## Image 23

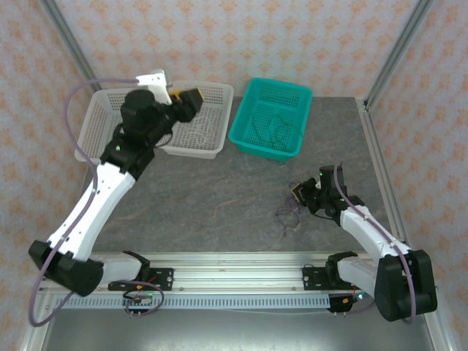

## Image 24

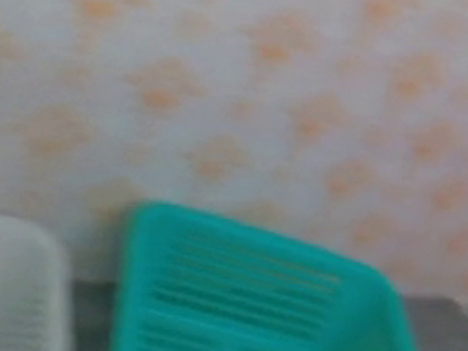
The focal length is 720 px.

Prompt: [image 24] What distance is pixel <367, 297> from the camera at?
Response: 67.8 centimeters

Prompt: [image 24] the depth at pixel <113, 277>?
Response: 68.3 centimeters

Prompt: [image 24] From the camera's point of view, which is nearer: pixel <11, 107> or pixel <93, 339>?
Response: pixel <11, 107>

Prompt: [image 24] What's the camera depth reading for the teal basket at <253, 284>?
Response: 67.9 centimeters

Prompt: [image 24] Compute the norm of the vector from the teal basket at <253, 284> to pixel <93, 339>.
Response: 15.4 centimeters

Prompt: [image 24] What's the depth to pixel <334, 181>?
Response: 68.8 centimeters

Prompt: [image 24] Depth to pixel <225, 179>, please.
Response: 64.1 centimeters

